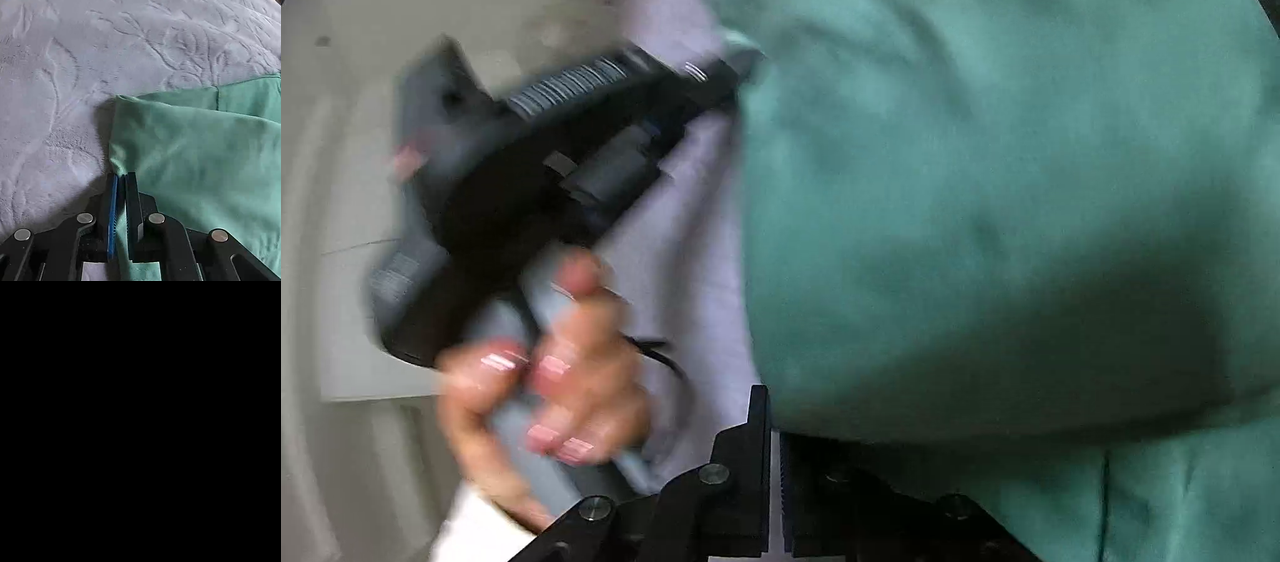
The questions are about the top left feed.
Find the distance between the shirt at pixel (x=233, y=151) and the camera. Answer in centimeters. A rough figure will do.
13cm

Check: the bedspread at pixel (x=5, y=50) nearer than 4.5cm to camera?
no

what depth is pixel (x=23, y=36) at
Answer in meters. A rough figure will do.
0.11m

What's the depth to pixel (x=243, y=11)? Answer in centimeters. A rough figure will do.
22cm

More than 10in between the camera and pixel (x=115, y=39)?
no

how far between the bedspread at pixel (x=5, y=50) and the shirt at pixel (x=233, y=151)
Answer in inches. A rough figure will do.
7in

